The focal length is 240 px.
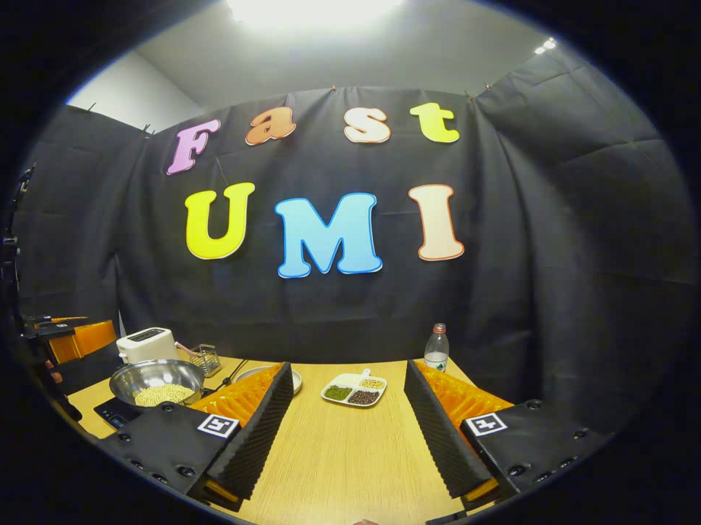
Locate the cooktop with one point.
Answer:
(114, 414)

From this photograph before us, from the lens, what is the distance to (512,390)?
2.135 feet

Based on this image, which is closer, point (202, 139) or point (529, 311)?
point (529, 311)

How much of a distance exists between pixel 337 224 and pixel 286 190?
250mm

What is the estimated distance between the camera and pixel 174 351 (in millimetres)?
596

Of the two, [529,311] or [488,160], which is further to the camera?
[488,160]

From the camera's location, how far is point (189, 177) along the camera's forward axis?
0.813m

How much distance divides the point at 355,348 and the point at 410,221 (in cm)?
54.2

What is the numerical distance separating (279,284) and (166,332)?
1.535 ft

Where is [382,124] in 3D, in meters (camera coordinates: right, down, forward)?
(0.135, -0.668, 0.829)

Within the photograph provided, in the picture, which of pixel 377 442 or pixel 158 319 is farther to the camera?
pixel 158 319

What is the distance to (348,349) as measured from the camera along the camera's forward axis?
773 mm

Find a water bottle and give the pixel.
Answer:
(437, 349)

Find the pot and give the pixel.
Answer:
(157, 378)

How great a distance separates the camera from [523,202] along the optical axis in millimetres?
668

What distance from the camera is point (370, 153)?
812 mm

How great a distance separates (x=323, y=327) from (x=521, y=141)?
1.119 meters

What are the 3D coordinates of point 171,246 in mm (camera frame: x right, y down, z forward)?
(-761, -82, 786)

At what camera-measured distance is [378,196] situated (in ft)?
2.614

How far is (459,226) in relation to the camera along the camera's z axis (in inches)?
30.49
